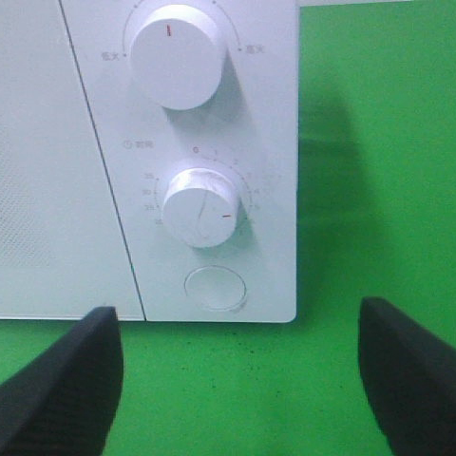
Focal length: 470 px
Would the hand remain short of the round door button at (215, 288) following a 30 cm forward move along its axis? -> no
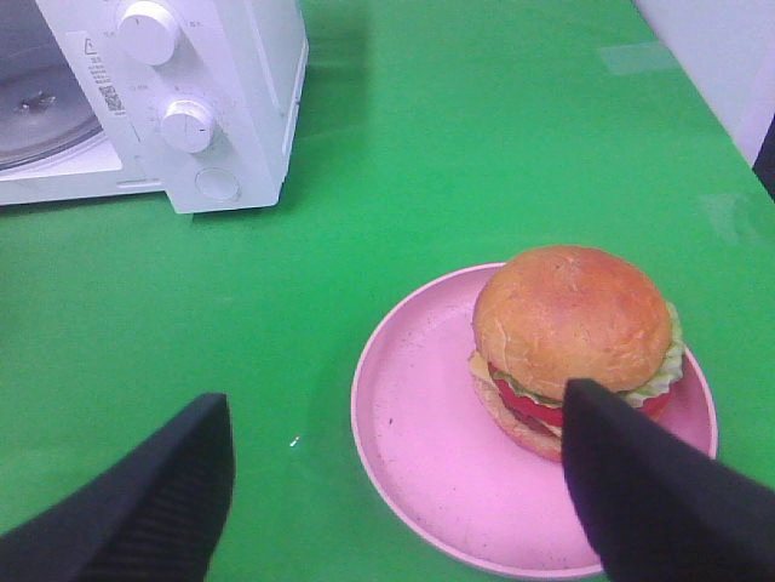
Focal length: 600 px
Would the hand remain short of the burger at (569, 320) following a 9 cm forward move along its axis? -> yes
